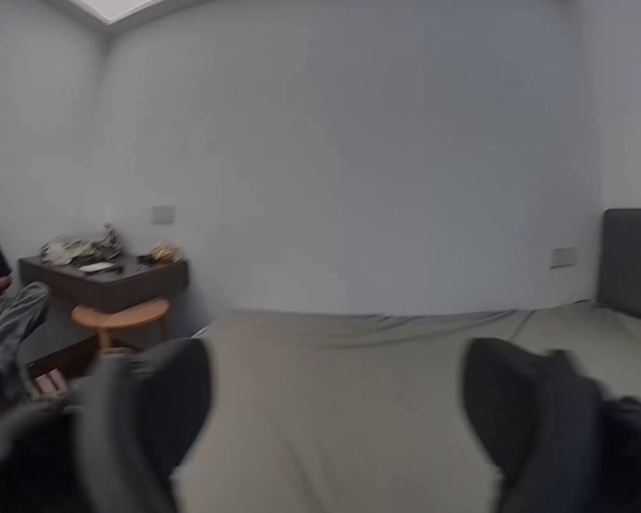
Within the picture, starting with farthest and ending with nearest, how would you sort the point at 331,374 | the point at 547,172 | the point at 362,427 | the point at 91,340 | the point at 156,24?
1. the point at 91,340
2. the point at 156,24
3. the point at 547,172
4. the point at 331,374
5. the point at 362,427

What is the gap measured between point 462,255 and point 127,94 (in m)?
2.25

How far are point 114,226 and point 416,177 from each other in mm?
1856

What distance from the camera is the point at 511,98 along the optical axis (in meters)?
1.11

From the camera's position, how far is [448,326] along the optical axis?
1.22m

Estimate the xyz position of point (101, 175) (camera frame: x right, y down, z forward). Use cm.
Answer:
(-151.9, -48.8, 162.4)

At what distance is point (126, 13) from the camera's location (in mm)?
1266

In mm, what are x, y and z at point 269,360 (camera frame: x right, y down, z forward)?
(-182, 375, 1022)

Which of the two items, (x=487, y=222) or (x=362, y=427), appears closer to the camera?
(x=362, y=427)

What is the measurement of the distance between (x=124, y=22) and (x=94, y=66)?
1.301 feet

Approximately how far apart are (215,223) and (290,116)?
2.219ft

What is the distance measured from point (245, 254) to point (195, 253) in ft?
1.01

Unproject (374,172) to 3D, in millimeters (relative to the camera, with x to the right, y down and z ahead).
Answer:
(251, -383, 1310)

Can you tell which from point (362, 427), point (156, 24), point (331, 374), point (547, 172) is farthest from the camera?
point (156, 24)

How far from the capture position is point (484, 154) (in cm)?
119.6

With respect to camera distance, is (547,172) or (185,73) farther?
(185,73)

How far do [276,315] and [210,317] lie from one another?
0.43 metres

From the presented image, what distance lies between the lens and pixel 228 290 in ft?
5.08

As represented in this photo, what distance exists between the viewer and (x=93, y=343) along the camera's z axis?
5.545ft

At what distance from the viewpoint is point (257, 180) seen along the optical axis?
1420 millimetres

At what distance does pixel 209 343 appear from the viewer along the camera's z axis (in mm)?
1116

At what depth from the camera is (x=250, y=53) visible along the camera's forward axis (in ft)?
4.32

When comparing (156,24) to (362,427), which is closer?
(362,427)
